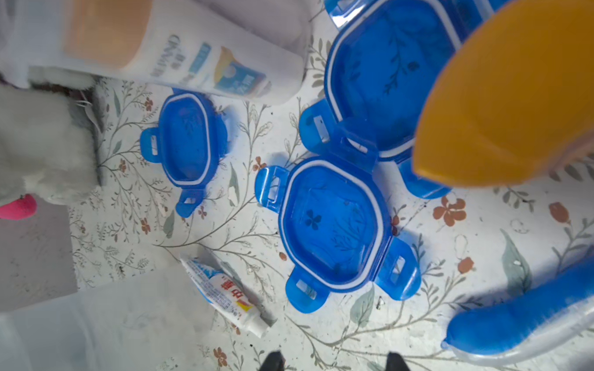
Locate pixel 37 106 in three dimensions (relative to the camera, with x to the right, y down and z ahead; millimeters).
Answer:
(-281, -78, 368)

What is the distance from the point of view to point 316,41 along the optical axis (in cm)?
20.2

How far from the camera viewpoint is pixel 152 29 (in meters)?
0.127

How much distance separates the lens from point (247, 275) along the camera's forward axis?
26.2 centimetres

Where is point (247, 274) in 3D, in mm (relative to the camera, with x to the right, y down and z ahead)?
(-42, 73, 262)

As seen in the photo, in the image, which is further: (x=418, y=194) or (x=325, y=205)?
(x=325, y=205)

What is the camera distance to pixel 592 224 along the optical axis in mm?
115

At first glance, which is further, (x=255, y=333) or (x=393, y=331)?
(x=255, y=333)

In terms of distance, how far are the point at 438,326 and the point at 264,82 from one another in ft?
0.563

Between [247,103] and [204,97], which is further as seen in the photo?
[204,97]

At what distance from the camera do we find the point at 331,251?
0.668ft

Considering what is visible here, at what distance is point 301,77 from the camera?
0.206 meters

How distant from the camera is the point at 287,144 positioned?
22.4cm

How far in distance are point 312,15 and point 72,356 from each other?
259mm

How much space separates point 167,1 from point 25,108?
13.22 inches

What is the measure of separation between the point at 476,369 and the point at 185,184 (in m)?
0.267

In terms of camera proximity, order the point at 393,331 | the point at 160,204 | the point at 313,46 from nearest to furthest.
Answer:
the point at 393,331, the point at 313,46, the point at 160,204

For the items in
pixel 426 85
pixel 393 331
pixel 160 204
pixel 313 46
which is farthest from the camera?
pixel 160 204

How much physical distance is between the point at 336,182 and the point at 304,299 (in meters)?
0.084

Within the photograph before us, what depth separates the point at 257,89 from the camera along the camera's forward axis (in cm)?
18.8

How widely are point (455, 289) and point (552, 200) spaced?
65 millimetres

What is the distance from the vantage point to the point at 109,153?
1.321 feet

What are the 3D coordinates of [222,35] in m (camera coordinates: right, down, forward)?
(-0.034, -0.066, 0.151)
